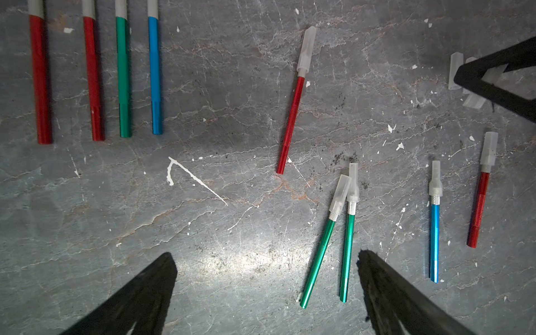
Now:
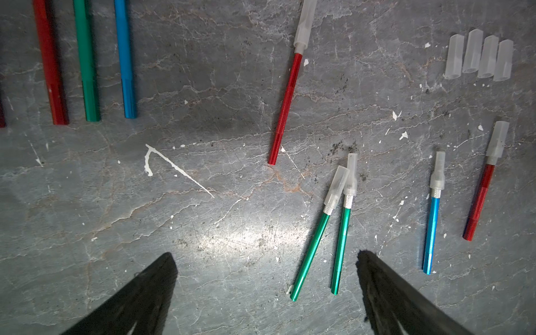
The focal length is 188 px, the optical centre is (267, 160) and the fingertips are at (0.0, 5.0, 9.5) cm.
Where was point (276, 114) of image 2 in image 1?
[283, 129]
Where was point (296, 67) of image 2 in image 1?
[299, 88]
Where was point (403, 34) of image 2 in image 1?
[392, 58]
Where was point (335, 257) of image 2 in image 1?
[342, 264]
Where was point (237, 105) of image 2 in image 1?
[249, 121]
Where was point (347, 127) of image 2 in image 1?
[347, 140]
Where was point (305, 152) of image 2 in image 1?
[309, 162]
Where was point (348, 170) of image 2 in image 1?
[350, 178]
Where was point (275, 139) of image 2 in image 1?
[283, 151]
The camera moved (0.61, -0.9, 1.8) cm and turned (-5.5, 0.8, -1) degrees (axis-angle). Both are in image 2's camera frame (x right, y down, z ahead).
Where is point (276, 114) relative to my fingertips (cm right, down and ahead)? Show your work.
Match in image 1: (283, 129)
Lens distortion: small
Without the rotation = (283, 129) rotated by (5.5, -0.8, 1) degrees = (281, 110)
Parallax in x = 281 - 276 = 5 px, too small to triangulate
Depth by eye ≈ 17.4 cm
Right of the camera ≈ 0.8 cm
Down from the camera ≈ -4.0 cm
Offset = (right, down, depth) - fingertips = (0.8, -4.0, 17.4) - (0.0, 5.0, 9.5) = (0.8, -9.0, 7.9) cm
Between the fingers? no
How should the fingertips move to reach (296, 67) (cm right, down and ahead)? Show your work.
Match in image 1: (299, 88)
Lens distortion: small
Without the rotation = (299, 88) rotated by (5.5, -0.8, 1) degrees = (299, 67)
Parallax in x = 299 - 296 = 3 px, too small to triangulate
Depth by eye ≈ 16.3 cm
Right of the camera ≈ 2.5 cm
Down from the camera ≈ -7.5 cm
Offset = (right, down, depth) - fingertips = (2.5, -7.5, 16.3) - (0.0, 5.0, 9.5) = (2.5, -12.5, 6.8) cm
Between the fingers? no
